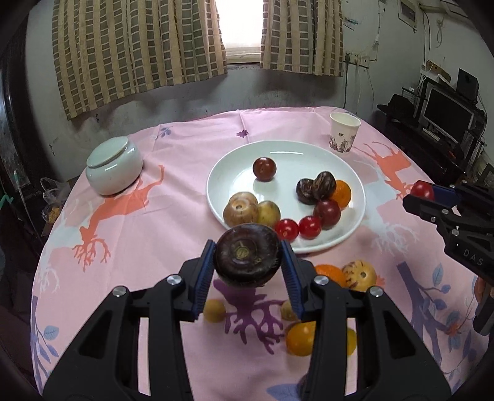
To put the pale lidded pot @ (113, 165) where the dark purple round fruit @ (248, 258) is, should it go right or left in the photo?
Right.
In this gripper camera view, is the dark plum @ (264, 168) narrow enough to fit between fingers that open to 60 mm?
Yes.
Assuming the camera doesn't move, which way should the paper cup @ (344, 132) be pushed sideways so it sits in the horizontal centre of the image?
Left.
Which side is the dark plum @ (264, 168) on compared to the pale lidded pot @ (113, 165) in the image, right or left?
Right.
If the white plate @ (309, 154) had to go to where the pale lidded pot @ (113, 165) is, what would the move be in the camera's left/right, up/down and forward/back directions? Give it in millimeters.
Left by 382 mm, down by 25 mm and back by 66 mm.
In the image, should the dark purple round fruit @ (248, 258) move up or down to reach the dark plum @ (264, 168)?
Up.
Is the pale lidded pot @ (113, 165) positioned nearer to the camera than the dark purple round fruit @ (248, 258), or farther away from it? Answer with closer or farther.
Farther.
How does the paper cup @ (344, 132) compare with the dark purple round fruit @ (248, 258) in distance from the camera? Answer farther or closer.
Farther.
